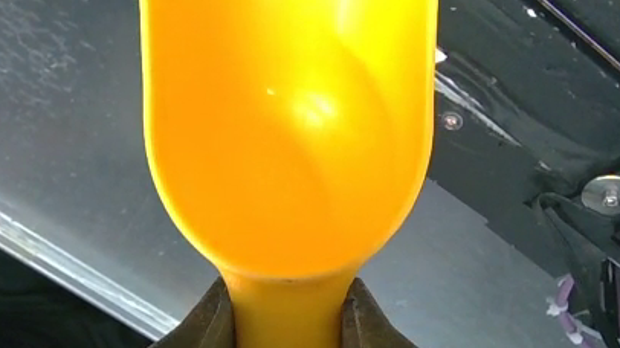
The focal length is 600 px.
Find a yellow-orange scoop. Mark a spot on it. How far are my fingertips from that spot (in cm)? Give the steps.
Where the fingertips would meet: at (297, 287), depth ≈ 14.9 cm
Yellow-orange scoop: at (286, 67), depth ≈ 11.5 cm
Forward = object depth − fingertip depth = 11.5 − 14.9 = -3.4 cm
Right of the fingertips ≈ -0.1 cm
Down from the fingertips ≈ -4.7 cm
Distance = √(forward² + right² + down²) = √((-3.4)² + (-0.1)² + (-4.7)²) = 5.8 cm
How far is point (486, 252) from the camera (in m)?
0.409
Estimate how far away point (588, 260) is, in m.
0.382
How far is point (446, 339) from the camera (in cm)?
49.9
